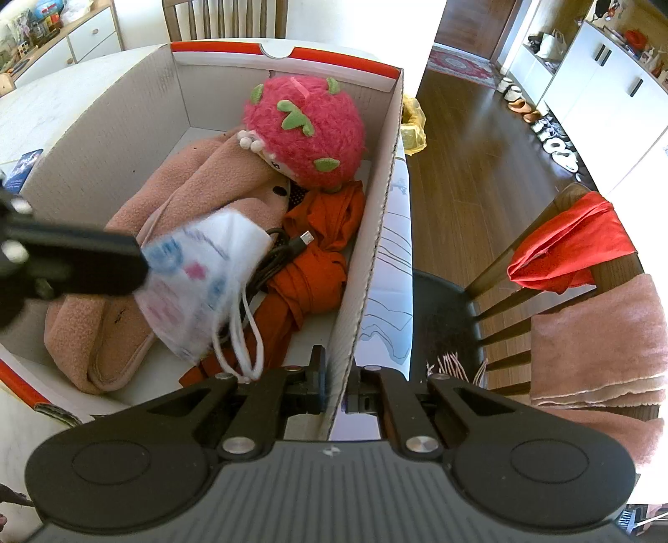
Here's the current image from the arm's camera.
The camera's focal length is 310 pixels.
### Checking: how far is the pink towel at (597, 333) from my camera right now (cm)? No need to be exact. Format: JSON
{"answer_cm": 23}

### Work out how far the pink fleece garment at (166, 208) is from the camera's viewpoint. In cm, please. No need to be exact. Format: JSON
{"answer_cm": 18}

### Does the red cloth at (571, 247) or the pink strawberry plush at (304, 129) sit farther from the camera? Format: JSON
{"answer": "red cloth"}

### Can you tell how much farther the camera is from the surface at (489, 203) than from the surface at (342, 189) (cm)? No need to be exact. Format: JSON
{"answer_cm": 97}

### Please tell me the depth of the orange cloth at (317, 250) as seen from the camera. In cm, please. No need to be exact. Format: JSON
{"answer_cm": 21}

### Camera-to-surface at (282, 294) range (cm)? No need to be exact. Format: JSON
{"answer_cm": 19}

